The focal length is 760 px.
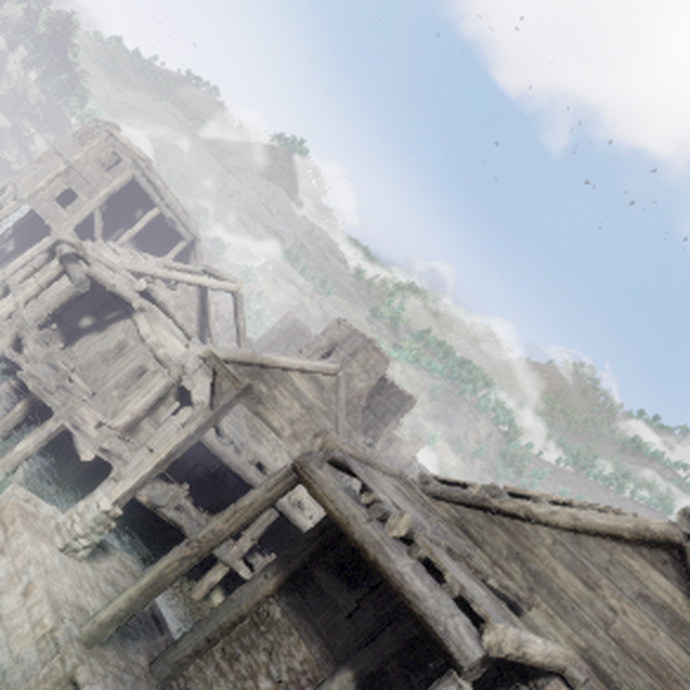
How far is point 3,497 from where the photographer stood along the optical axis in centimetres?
1441

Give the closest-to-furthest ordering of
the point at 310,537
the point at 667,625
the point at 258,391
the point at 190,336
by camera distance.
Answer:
the point at 667,625
the point at 310,537
the point at 258,391
the point at 190,336

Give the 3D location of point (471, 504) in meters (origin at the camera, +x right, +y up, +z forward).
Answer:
(2.20, -2.83, 13.45)

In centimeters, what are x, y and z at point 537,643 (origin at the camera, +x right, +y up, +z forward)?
(256, -402, 1024)

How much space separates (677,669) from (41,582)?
10007 millimetres

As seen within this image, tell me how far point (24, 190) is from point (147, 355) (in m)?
19.2

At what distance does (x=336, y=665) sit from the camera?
1263 cm

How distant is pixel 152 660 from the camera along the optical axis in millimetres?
14196

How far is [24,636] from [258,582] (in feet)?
13.4

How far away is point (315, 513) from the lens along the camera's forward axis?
2352cm

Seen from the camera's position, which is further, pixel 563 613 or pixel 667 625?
pixel 563 613

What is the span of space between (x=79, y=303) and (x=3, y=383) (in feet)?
17.5

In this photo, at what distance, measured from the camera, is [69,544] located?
47.1 ft

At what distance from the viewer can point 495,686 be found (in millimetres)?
11572

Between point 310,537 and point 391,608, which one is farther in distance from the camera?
point 310,537

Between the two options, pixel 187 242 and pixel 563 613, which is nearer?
pixel 563 613

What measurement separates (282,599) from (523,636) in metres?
5.35

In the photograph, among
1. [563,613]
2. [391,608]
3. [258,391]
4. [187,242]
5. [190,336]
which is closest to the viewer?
[563,613]

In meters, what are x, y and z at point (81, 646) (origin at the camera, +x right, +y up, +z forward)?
(-4.35, -4.94, 12.22)

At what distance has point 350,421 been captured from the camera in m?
42.5

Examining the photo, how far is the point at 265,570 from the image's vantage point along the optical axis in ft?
46.1

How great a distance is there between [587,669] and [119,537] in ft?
47.0

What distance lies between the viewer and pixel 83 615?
43.1ft
